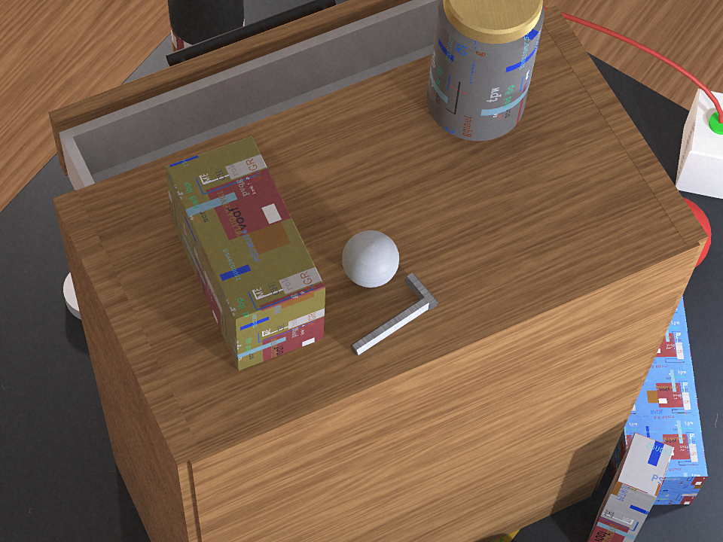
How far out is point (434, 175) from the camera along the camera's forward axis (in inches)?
49.17

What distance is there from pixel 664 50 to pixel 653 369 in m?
1.22

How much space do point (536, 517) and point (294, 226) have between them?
617 millimetres

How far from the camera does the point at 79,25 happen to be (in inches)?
108.50

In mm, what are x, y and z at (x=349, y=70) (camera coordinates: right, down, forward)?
(-9, -163, 1394)

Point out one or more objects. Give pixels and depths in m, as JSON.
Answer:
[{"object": "ball", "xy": [370, 259], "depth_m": 1.171}, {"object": "hex key", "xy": [400, 318], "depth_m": 1.184}]

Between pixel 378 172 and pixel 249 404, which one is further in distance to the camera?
pixel 378 172

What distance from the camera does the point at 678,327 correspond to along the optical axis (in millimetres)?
1682

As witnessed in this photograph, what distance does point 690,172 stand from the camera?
1.81 metres

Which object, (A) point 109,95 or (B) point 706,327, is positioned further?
(B) point 706,327

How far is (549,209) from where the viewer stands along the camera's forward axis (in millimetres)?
1239

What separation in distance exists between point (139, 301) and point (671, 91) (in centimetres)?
170.6

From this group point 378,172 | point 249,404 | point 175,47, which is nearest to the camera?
point 249,404

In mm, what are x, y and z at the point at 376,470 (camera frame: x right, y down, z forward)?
(11, 153, 1316)

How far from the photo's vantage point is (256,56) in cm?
133.0

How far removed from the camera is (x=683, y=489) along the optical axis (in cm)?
163.8

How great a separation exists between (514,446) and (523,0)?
16.78 inches

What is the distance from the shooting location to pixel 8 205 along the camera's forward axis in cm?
180.6
